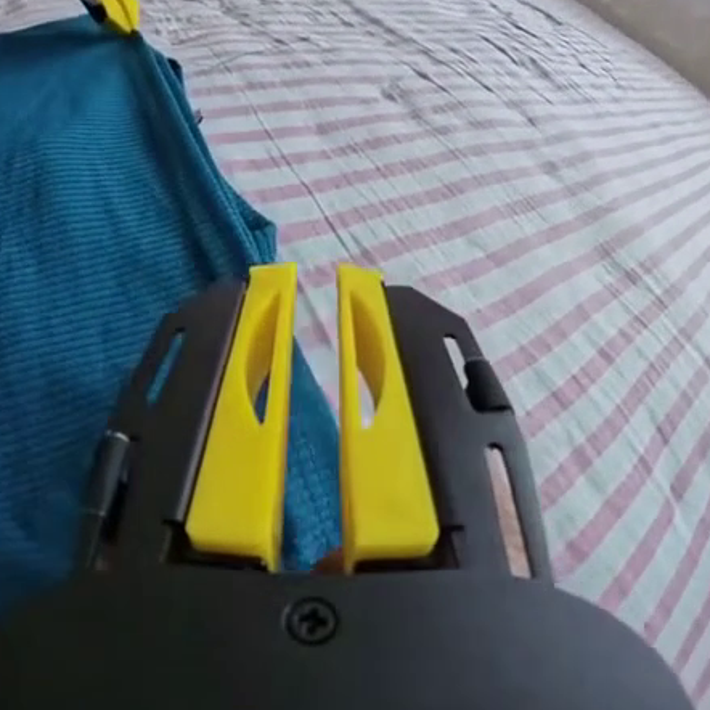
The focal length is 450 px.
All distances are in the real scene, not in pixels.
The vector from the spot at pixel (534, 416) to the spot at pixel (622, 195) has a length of 0.37 metres.
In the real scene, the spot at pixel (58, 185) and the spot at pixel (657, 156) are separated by 0.81 metres, point to point.
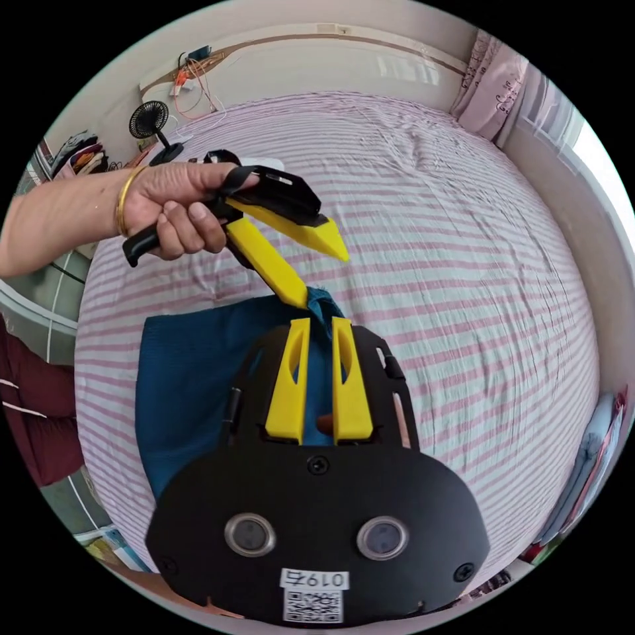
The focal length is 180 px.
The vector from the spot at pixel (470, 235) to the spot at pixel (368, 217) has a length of 0.24 metres.
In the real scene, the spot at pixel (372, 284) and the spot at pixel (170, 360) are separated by 0.34 metres, point to point.
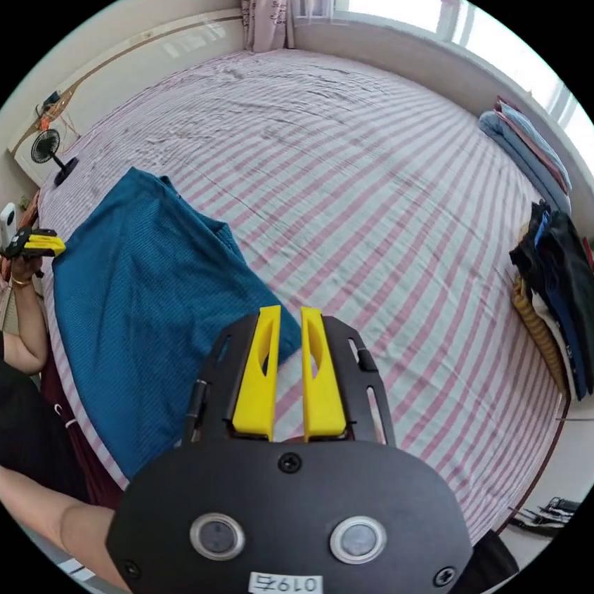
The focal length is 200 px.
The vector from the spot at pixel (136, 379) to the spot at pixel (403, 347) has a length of 0.38 metres.
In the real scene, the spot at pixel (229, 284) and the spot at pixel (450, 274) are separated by 0.34 metres, point to point.
